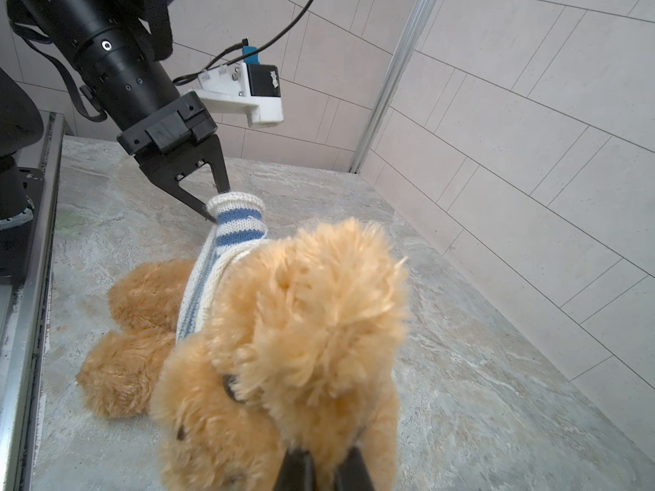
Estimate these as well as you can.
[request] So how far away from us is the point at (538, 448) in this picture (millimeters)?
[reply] Looks like 364 millimeters.
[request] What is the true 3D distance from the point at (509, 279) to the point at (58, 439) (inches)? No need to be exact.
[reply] Around 29 inches.
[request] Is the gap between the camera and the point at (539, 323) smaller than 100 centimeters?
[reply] yes
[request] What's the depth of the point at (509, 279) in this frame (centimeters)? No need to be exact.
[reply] I'd say 61 centimeters.
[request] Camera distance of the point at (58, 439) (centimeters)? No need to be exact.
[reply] It's 19 centimeters away.
